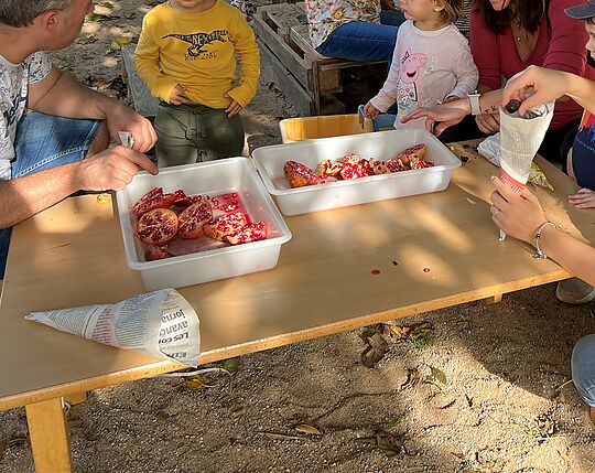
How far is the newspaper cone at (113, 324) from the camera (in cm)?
143.5
